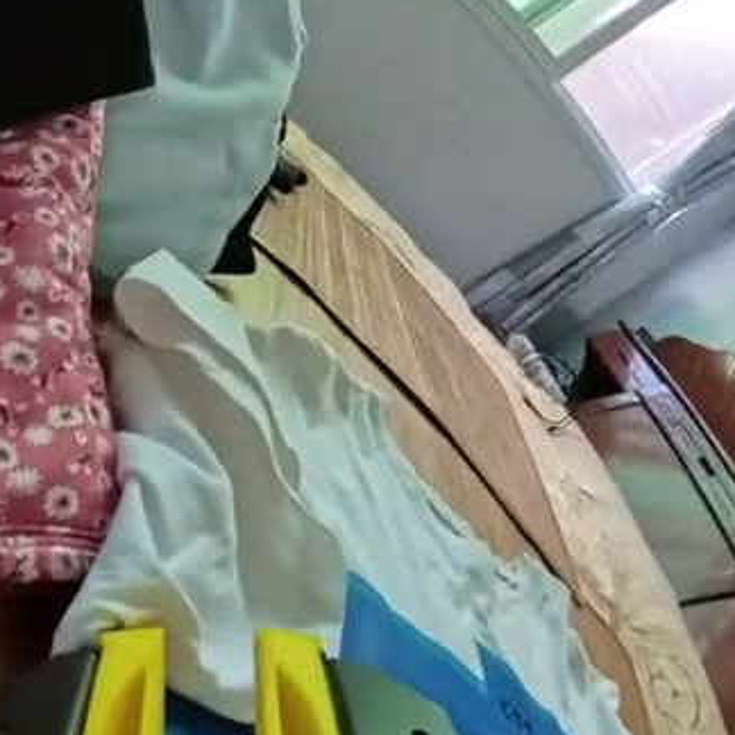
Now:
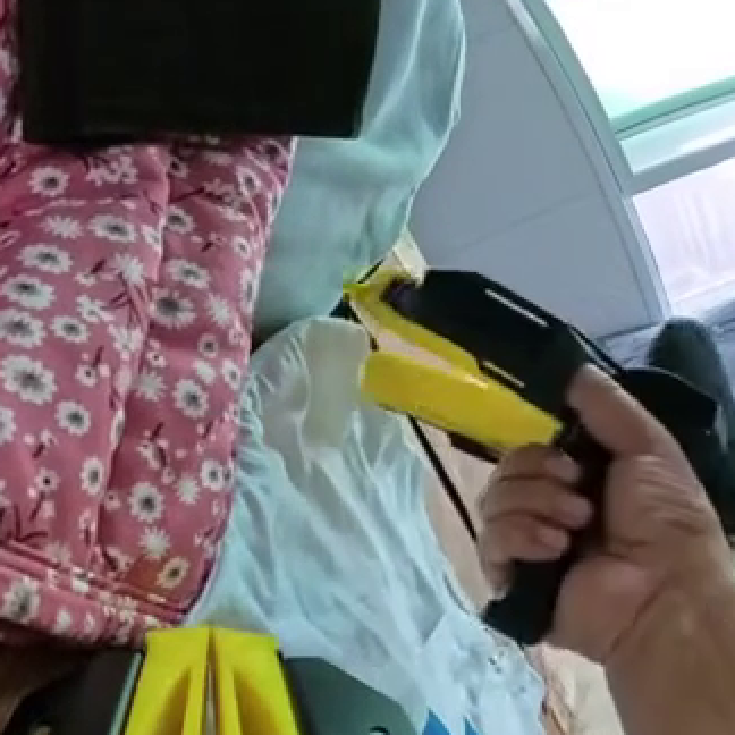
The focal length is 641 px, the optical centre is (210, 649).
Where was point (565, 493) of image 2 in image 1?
moved
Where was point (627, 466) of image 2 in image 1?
moved
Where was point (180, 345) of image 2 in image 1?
out of view
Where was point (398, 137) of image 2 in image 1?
[237, 74]
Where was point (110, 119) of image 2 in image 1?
out of view
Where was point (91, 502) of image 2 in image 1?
out of view
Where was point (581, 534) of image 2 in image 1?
moved
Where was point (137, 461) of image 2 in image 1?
out of view
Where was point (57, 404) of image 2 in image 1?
out of view
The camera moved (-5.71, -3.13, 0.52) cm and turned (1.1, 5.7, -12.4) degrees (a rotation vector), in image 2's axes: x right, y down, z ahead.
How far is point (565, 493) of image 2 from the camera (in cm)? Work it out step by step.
In image 1: it moved, so can't triangulate
Depth by eye ≈ 22.1 cm
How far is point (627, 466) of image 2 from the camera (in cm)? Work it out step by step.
In image 1: it moved, so can't triangulate
Depth by eye ≈ 20.5 cm
